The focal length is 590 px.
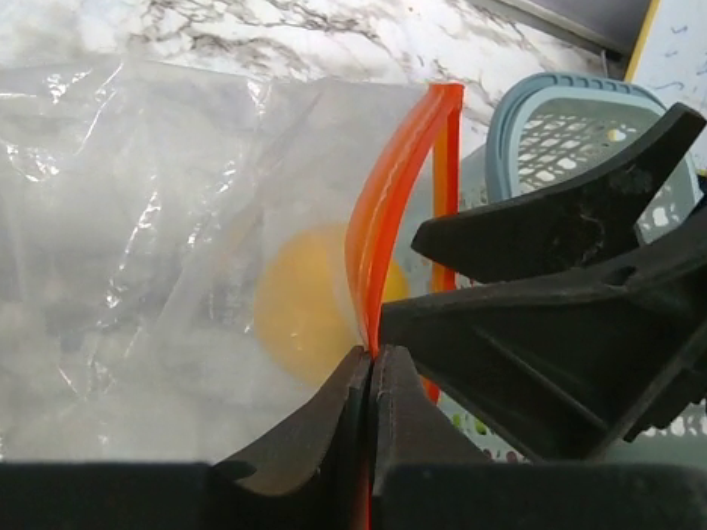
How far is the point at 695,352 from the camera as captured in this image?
5.71 inches

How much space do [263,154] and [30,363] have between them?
198 mm

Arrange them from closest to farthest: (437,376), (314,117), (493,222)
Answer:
(437,376), (493,222), (314,117)

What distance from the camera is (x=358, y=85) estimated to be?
48.7 centimetres

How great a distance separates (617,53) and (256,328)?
571mm

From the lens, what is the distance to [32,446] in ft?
1.059

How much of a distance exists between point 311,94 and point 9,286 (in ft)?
0.804

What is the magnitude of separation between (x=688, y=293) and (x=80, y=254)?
322 mm

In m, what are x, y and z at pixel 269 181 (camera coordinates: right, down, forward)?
(-0.058, -0.058, 0.427)

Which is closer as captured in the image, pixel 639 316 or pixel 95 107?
pixel 639 316

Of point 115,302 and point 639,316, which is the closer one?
point 639,316

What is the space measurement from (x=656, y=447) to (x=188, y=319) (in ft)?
1.160

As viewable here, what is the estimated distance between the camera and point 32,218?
0.348 meters

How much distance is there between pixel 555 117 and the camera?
35.9 cm

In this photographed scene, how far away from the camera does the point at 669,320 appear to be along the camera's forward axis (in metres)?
0.150

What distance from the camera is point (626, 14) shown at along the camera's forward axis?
0.659m

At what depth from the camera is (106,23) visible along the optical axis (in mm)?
394

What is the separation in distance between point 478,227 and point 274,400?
210 mm

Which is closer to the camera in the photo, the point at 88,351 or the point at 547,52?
the point at 88,351

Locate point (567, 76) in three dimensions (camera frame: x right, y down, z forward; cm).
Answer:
(12.8, -11.3, 34.6)

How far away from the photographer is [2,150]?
348 mm

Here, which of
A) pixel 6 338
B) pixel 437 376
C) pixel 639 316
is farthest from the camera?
pixel 6 338

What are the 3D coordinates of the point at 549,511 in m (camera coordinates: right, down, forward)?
(0.010, 0.013, 0.030)
